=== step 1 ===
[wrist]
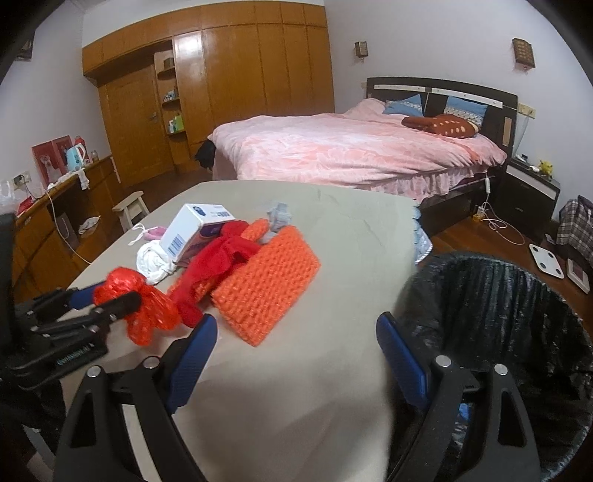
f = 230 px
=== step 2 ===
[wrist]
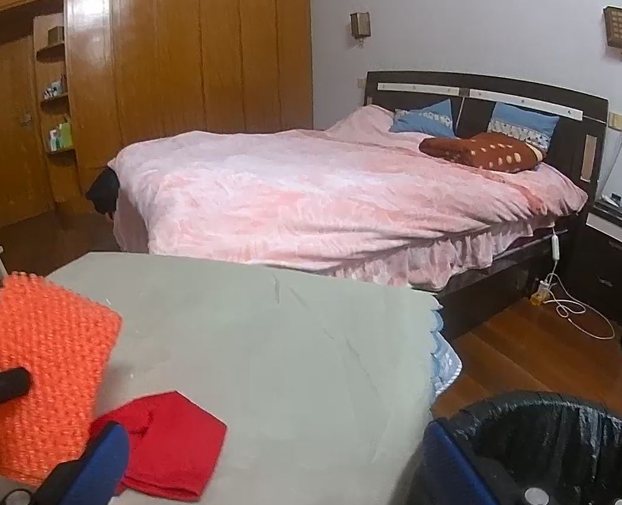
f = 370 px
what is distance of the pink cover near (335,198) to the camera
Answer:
about 32.3in
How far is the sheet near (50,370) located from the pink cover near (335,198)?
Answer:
about 27.7in
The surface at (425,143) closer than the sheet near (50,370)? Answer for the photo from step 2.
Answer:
no
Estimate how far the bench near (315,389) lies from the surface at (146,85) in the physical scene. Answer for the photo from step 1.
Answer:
about 158.4in
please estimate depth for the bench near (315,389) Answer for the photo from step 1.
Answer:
about 6.2in
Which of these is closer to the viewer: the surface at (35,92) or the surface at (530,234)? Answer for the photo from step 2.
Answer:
the surface at (530,234)
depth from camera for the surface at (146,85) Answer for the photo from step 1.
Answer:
about 84.5in
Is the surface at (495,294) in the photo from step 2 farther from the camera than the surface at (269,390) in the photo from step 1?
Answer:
yes
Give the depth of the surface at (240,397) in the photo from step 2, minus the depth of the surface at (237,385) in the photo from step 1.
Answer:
4.4in
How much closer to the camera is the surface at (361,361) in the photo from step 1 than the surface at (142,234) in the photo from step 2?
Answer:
30.6in
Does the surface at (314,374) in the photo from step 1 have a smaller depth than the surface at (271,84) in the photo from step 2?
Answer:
yes
